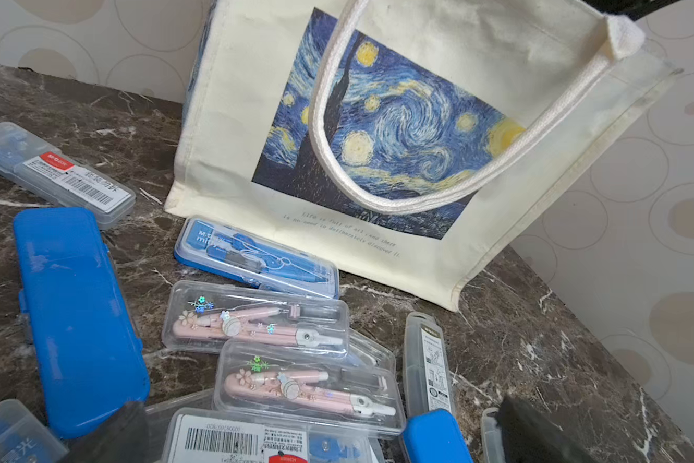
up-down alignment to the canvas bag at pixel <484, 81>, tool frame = up: 5.5 cm
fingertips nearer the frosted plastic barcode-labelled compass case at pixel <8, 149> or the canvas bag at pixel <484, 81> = canvas bag
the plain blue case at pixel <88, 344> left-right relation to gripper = left
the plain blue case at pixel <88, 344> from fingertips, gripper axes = left: 14.3 cm / down: 7.1 cm / forward: 9.6 cm
